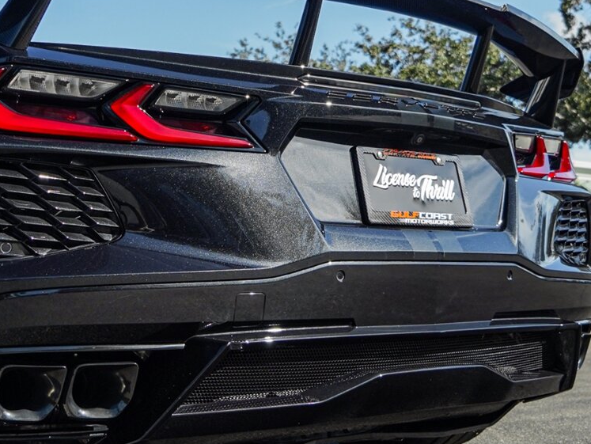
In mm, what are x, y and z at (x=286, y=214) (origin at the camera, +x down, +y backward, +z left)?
(-19, -2391, 23)

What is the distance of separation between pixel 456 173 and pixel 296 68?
0.52 metres

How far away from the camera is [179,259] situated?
7.37 feet

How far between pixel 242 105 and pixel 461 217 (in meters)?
0.70

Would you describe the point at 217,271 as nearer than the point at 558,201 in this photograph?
Yes

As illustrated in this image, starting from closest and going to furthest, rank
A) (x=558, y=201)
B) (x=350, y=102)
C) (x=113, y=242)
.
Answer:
(x=113, y=242) < (x=350, y=102) < (x=558, y=201)

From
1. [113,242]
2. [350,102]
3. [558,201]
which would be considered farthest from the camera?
[558,201]

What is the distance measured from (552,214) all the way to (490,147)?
297mm

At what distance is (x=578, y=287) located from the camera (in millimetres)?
3061

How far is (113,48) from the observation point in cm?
253

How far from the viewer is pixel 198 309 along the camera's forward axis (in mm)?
2247

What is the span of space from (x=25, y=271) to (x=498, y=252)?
4.19ft

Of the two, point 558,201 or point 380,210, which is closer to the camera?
point 380,210

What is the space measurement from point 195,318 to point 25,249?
0.40 m

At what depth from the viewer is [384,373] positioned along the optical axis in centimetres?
254

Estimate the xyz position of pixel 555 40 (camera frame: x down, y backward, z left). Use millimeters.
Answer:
(-604, -3464, -864)

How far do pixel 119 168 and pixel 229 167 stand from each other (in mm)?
260

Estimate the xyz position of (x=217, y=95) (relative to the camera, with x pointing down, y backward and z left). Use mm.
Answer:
(-301, -2418, 186)

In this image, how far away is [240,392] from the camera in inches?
93.7

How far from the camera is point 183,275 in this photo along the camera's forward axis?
223cm

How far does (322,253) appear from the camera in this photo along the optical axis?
240 centimetres

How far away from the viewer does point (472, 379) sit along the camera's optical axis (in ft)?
8.95
